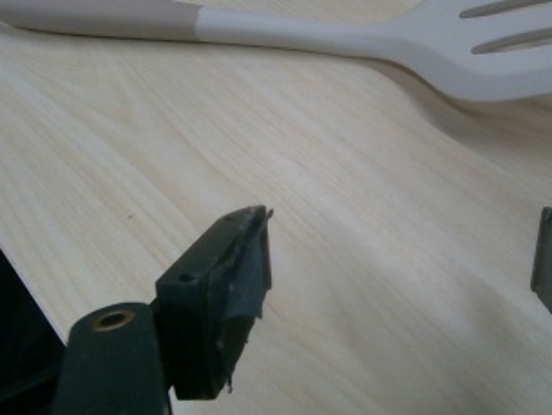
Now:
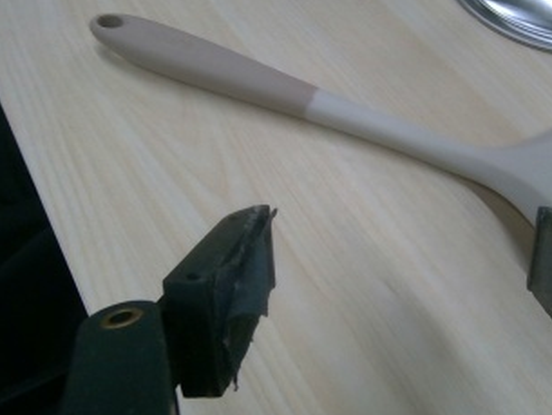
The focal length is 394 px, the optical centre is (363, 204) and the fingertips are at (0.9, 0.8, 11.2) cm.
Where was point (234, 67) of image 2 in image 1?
[118, 5]
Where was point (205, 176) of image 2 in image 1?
[108, 109]
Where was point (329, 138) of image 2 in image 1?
[226, 52]
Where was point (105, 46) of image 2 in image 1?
out of view
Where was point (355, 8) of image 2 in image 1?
out of view
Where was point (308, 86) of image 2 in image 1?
[191, 6]
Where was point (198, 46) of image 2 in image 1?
out of view
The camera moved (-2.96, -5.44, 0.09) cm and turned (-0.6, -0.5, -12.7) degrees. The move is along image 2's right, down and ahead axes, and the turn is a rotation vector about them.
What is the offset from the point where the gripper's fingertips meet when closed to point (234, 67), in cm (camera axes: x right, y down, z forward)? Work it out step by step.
Match in image 1: (118, 5)
Lens distortion: small
With the camera's turn undone = (118, 5) rotated by (0.6, 0.5, 12.7) degrees = (171, -48)
Shift in y = -48 - 67 = -115 px
Pixels from centre = -48 - 204 = -252 px
Depth = (focal length * move down - pixels from centre * move ahead) / shift = (394 * (-5.44) - (-252) * 0.09) / (-115) = (-2143.36 - (-22.68)) / (-115) = -2120.68 / (-115) = 18.4 cm
Right of the camera = (x - centre x) * depth / focal length = (234 - 363) * 18.4 / 394 = -6.0 cm
Down from the camera = (y - centre y) * depth / focal length = (67 - 204) * 18.4 / 394 = -6.4 cm
From the fingertips = (right, down, depth) - fingertips = (-6.0, -6.4, 18.4) - (0.9, 0.8, 11.2) = (-6.9, -7.2, 7.2) cm
If I closed now, would that point be between the fingertips? no
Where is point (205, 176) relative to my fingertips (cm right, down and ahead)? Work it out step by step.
Match in image 1: (108, 109)
Lens distortion: small
With the camera's turn undone = (108, 109) rotated by (0.6, 0.5, 12.7) degrees = (139, 52)
Shift in y = 52 - 176 = -124 px
Pixels from centre = 52 - 204 = -152 px
Depth = (focal length * move down - pixels from centre * move ahead) / shift = (394 * (-5.44) - (-152) * 0.09) / (-124) = (-2143.36 - (-13.68)) / (-124) = -2129.68 / (-124) = 17.2 cm
Right of the camera = (x - centre x) * depth / focal length = (205 - 363) * 17.2 / 394 = -6.9 cm
Down from the camera = (y - centre y) * depth / focal length = (176 - 204) * 17.2 / 394 = -1.2 cm
From the fingertips = (right, down, depth) - fingertips = (-6.9, -1.2, 17.2) - (0.9, 0.8, 11.2) = (-7.8, -2.0, 6.0) cm
If I closed now, would that point be between the fingertips? no
